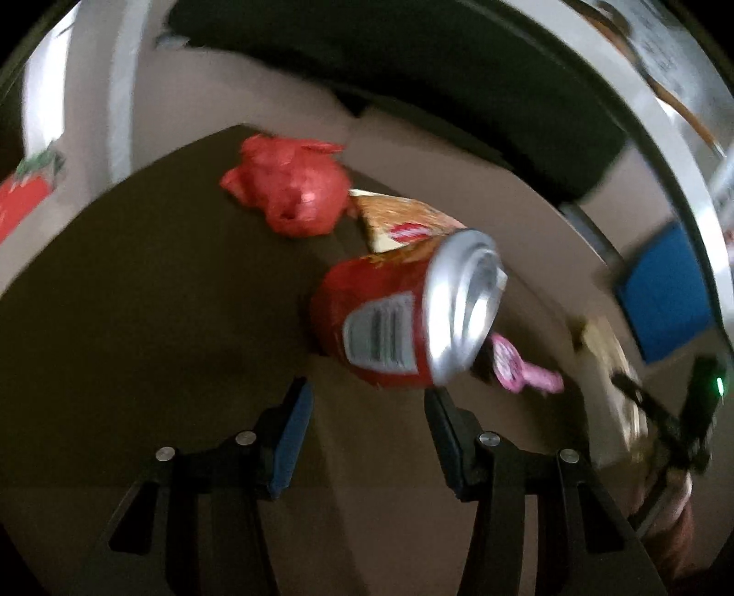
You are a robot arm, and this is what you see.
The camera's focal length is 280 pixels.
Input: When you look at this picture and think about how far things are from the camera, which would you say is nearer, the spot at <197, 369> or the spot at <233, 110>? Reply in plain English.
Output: The spot at <197, 369> is closer to the camera.
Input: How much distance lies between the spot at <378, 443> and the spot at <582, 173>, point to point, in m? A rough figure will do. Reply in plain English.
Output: About 0.36 m, straight-line.
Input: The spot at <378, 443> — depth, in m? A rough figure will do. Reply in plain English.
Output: The depth is 0.15 m.
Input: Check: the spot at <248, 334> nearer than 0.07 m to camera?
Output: nope
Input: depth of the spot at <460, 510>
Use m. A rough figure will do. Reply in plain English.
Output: Its depth is about 0.14 m.
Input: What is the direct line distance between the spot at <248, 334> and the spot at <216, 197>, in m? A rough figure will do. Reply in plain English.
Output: They're about 0.14 m apart.
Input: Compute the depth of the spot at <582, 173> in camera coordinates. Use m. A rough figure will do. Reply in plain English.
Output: The spot at <582, 173> sits about 0.24 m away.
